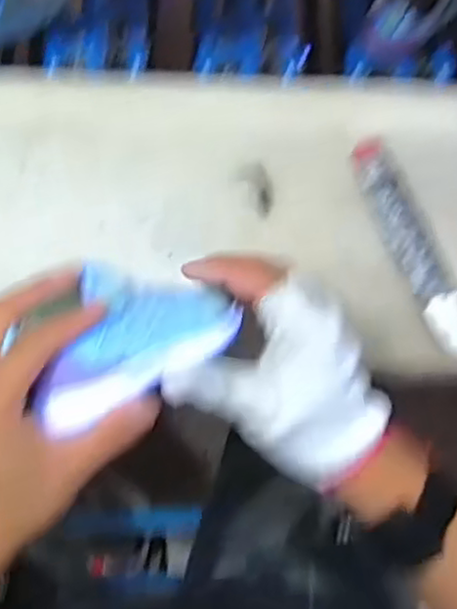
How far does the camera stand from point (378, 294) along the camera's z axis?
0.520m

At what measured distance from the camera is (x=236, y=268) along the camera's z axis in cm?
42.7

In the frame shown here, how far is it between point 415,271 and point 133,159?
8.86 inches

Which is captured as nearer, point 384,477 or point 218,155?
point 384,477

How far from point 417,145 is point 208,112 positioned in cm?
16.4

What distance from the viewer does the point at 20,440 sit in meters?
0.353

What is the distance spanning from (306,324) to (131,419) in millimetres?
119

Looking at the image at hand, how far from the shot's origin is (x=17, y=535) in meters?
0.354

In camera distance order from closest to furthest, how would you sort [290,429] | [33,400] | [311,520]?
1. [33,400]
2. [290,429]
3. [311,520]

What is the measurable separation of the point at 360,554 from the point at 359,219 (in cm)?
23.4

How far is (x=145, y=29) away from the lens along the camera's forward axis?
60.1cm

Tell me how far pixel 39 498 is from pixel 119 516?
60.6cm

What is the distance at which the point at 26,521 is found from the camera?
1.163 feet

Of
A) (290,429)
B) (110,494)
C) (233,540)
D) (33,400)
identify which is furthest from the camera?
(110,494)

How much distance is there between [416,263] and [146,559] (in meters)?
0.602

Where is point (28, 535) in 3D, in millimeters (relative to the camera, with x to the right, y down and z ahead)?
(-106, 122, 357)

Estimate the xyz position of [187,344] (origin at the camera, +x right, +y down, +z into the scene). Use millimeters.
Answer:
(-25, 23, 411)

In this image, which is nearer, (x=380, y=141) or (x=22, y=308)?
(x=22, y=308)

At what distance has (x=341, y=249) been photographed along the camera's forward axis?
0.527 m

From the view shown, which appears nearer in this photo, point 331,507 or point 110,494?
point 331,507

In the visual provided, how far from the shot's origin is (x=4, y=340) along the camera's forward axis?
0.374m

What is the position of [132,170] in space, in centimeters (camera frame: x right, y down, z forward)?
(-7.4, -10.3, 50.8)

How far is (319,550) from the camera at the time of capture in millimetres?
460
